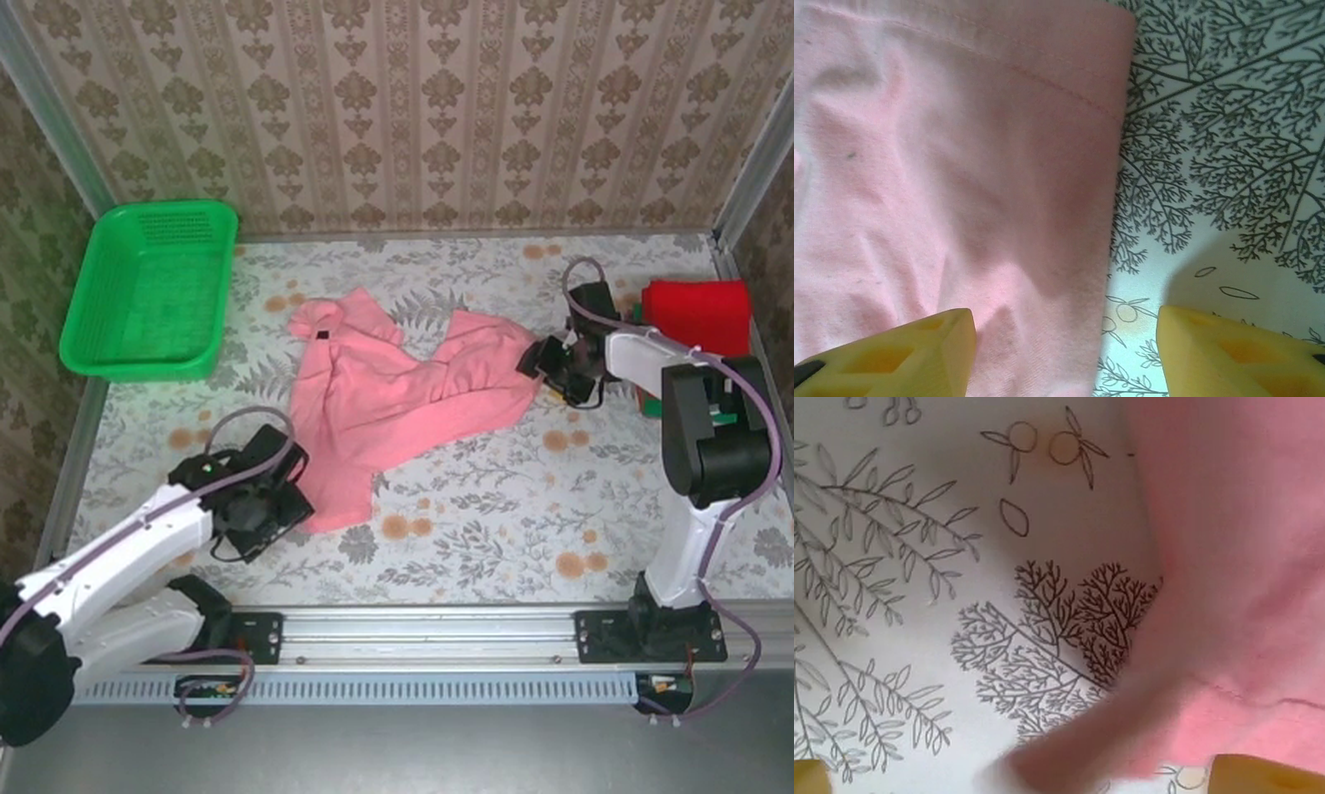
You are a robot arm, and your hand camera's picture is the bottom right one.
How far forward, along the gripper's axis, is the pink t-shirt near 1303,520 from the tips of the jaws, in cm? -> 5.1 centimeters
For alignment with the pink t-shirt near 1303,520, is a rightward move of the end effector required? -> yes
